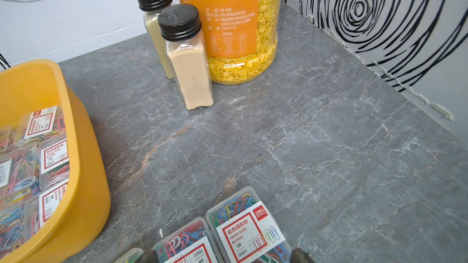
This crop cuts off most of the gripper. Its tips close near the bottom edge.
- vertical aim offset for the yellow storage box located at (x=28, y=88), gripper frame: 5.6 cm up
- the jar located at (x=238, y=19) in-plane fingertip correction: 1.5 cm to the right and 12.5 cm up
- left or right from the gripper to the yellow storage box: Left
